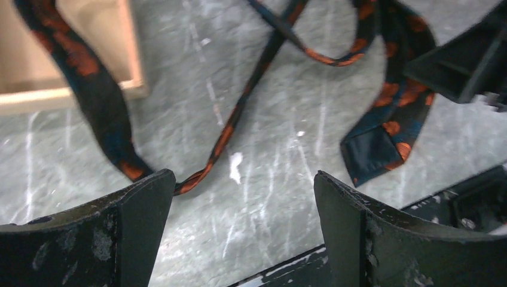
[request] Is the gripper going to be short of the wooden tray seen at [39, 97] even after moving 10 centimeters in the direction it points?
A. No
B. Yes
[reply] A
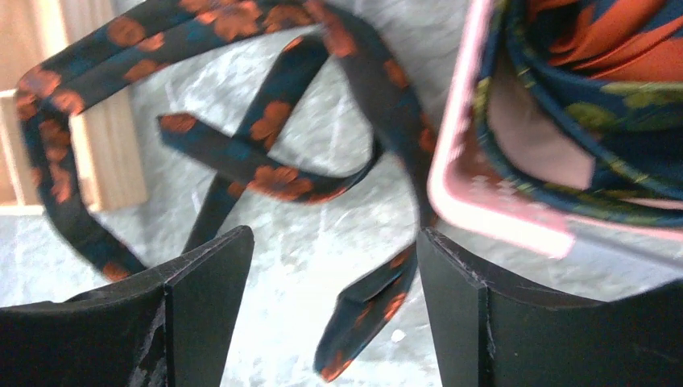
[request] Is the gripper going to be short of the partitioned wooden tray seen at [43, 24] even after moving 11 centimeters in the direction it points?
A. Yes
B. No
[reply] A
